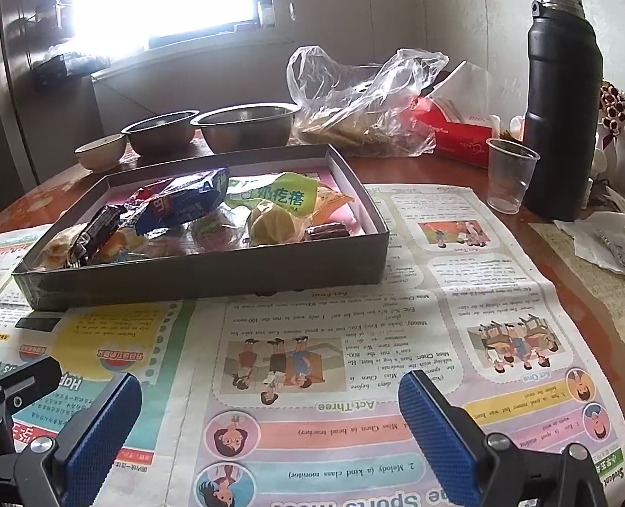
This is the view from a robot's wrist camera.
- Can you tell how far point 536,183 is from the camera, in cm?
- 31.6cm
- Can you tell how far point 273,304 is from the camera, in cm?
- 21.1cm
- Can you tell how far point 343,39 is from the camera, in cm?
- 120.1cm
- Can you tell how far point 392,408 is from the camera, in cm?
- 14.7cm
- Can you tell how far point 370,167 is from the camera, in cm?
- 43.6cm
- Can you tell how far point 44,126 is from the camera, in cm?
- 77.6cm
